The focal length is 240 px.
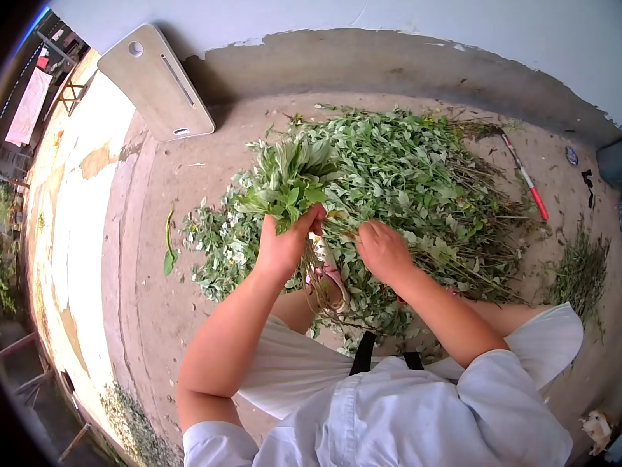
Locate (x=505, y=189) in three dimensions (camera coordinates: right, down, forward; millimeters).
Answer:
(701, -161, 640)

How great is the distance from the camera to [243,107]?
88.8 centimetres

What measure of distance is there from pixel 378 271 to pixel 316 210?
14.3 centimetres

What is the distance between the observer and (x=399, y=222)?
0.62 metres

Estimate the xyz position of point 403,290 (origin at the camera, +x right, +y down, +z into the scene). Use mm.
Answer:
(139, 88, 338)

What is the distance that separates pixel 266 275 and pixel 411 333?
0.61 metres

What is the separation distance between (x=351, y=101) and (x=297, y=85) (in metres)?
0.21

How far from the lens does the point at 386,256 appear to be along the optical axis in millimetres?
345

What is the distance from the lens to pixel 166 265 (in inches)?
34.22

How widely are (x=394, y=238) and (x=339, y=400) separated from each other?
0.821 feet

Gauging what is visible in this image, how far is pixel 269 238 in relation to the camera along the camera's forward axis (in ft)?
0.89

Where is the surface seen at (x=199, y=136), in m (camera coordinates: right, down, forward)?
(-0.511, -0.422, 0.921)

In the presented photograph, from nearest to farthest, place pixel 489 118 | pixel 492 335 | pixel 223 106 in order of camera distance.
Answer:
pixel 492 335 < pixel 489 118 < pixel 223 106

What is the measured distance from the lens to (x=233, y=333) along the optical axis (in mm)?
248

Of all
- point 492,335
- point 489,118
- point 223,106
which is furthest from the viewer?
point 223,106

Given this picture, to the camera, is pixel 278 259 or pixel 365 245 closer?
pixel 278 259

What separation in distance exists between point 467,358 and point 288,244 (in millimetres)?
323

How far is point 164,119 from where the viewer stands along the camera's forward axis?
2.671 feet

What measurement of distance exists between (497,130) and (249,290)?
1000 mm

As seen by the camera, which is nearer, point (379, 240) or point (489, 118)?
point (379, 240)

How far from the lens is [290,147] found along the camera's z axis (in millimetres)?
244

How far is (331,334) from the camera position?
0.72 meters

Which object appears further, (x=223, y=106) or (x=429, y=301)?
(x=223, y=106)
